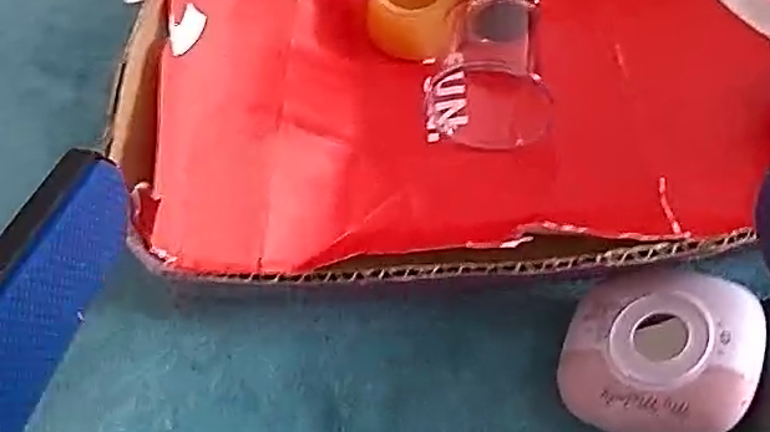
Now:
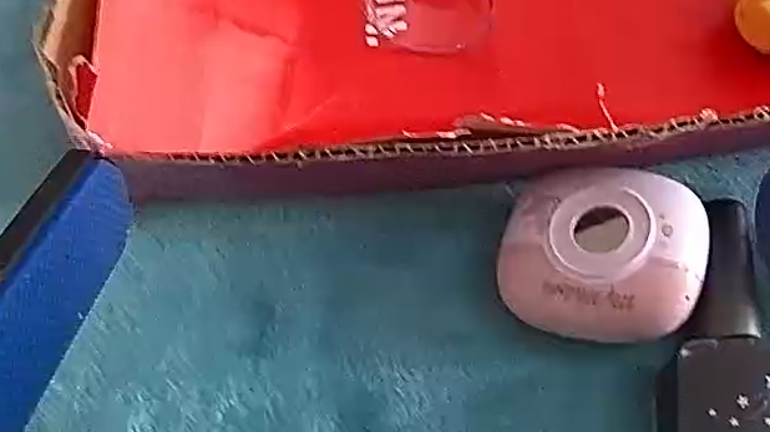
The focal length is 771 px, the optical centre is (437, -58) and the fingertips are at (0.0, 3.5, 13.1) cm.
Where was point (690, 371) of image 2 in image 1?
out of view
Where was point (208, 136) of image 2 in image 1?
[272, 244]
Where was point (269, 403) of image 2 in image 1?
out of view
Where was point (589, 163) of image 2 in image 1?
[649, 269]
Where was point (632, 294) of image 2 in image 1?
[689, 401]
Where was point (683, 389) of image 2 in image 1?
out of view
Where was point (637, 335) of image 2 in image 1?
out of view
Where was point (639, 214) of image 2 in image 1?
[698, 322]
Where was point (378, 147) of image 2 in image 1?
[440, 261]
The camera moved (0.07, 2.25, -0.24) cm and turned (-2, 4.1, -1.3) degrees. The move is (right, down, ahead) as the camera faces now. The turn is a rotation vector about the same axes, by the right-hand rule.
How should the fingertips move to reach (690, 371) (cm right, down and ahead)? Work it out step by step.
Same point in image 1: out of view, so can't triangulate
Estimated depth ~ 15.0 cm
Right of the camera ~ 5.8 cm
Down from the camera ~ 9.8 cm
From the fingertips = (right, down, depth) - fingertips = (5.8, 9.8, 15.0) - (0.0, 3.5, 13.1) = (5.8, 6.3, 1.9) cm
Between the fingers? no
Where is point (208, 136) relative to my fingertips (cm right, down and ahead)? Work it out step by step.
Same point in image 1: (272, 244)
Lens distortion: too large to triangulate
Estimated depth ~ 20.2 cm
Right of the camera ~ -6.3 cm
Down from the camera ~ 5.4 cm
From the fingertips = (right, down, depth) - fingertips = (-6.3, 5.4, 20.2) - (0.0, 3.5, 13.1) = (-6.3, 1.9, 7.1) cm
Between the fingers? no
